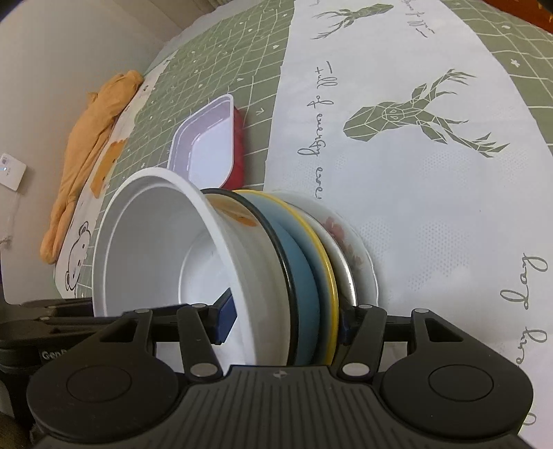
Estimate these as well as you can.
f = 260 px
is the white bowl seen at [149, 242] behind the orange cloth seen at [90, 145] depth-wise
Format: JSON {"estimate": false}
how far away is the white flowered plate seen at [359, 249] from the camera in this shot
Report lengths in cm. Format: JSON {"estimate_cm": 19.0}
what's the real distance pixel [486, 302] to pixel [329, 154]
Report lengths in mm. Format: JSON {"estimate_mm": 190}
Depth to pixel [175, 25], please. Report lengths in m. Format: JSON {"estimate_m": 1.222}
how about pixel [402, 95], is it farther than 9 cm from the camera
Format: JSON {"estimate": true}
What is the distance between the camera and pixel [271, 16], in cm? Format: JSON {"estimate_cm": 47.5}
